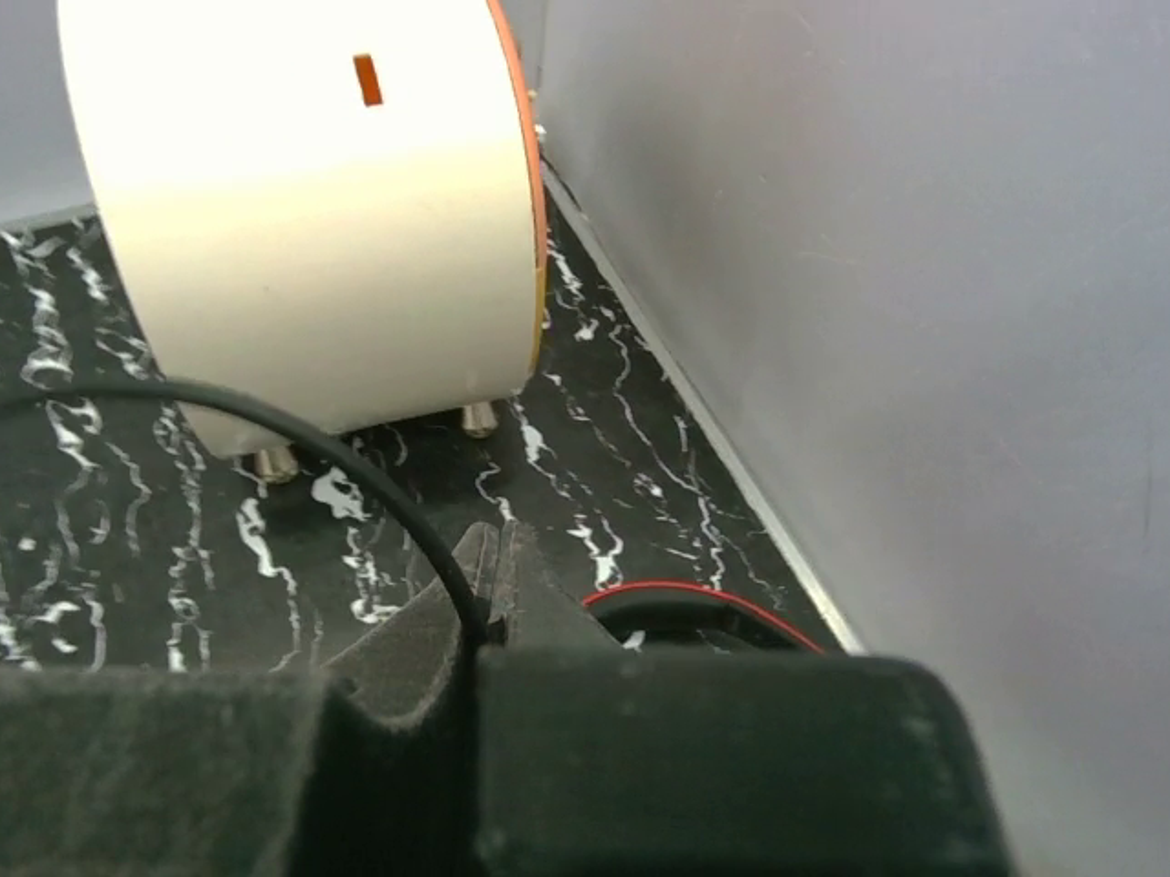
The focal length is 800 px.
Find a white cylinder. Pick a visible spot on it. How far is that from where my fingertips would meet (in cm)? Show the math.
Where the fingertips would meet: pixel (498, 541), depth ≈ 14.9 cm
White cylinder: pixel (309, 150), depth ≈ 30.1 cm
Ahead = object depth - fingertip depth = 30.1 - 14.9 = 15.2 cm
Right of the fingertips ≈ -8.0 cm
Down from the fingertips ≈ -13.1 cm
Straight-line distance = √(ahead² + right² + down²) = √(15.2² + (-8.0)² + (-13.1)²) = 21.6 cm
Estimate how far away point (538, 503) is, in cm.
49.1
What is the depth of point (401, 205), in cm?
31.5
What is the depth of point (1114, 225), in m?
0.285
